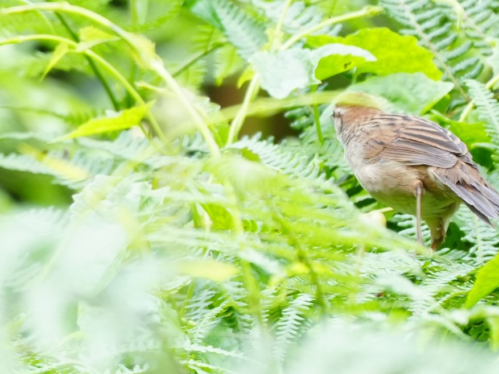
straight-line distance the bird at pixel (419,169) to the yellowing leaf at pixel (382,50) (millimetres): 117
